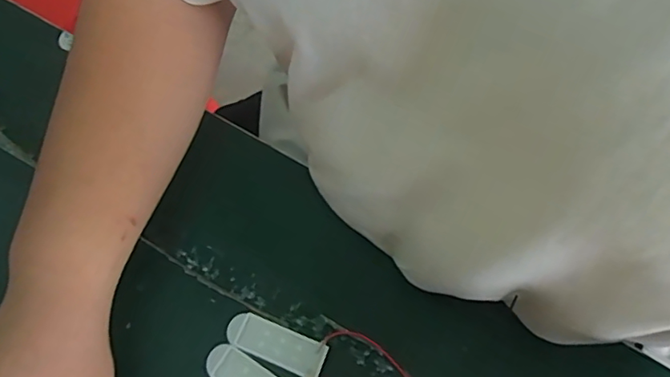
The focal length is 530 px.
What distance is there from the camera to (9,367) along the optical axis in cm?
24.6

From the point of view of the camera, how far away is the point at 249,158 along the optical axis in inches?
14.18

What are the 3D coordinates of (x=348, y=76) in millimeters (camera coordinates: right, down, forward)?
(6, -54, 247)

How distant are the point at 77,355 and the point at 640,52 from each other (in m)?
0.27

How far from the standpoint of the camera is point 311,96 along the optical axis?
29.5cm

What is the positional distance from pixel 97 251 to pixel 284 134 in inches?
6.88

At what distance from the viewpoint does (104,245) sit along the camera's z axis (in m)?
0.28

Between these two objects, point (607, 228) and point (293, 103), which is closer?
point (607, 228)

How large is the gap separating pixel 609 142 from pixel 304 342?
212 mm

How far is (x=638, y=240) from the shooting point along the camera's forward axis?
0.16 meters

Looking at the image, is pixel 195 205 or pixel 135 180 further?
pixel 195 205

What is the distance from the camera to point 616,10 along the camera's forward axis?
13.4 cm

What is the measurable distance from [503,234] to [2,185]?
320 millimetres

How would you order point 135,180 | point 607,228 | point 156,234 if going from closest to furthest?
1. point 607,228
2. point 135,180
3. point 156,234

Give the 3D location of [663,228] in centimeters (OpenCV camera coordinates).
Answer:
(9.2, 1.0, 15.3)

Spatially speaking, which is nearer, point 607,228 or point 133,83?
point 607,228

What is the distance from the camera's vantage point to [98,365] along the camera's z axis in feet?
0.91

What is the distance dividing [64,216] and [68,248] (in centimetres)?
2.0

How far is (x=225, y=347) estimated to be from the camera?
12.26 inches

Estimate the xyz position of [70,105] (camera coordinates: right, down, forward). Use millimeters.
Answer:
(-162, -51, 317)

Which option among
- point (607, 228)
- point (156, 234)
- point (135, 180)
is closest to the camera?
point (607, 228)

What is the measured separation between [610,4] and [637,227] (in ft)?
0.21

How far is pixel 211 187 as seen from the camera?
35.2 cm
